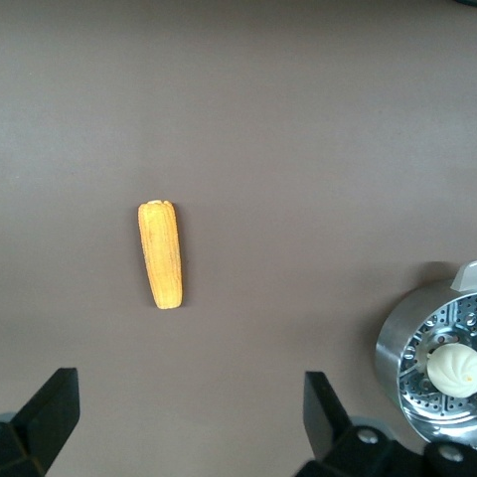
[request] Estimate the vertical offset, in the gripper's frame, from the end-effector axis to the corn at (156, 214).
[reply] Up: 5.3 cm
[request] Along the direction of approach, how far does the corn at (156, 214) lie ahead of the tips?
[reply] ~36.9 cm
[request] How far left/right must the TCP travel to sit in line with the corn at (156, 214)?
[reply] Left: 7.2 cm
